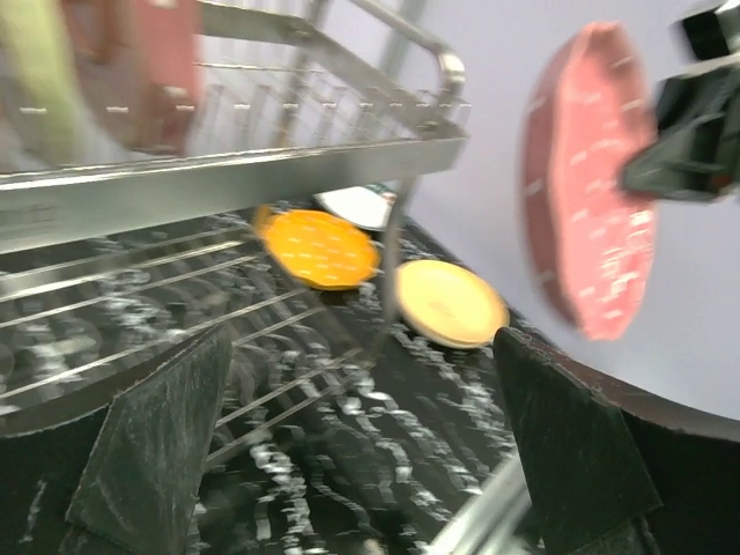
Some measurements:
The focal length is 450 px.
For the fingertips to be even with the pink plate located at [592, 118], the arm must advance 19.7 centimetres.
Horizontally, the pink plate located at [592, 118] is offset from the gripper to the right.
